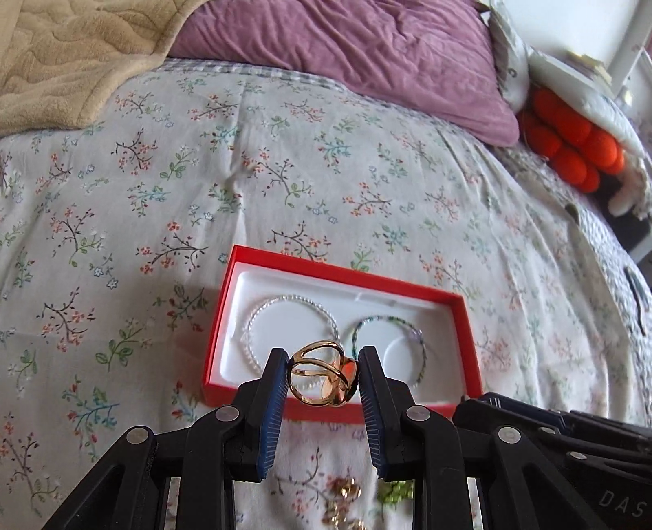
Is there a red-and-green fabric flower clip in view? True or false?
false

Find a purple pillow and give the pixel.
<346, 49>

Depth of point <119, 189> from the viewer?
approximately 24.1 cm

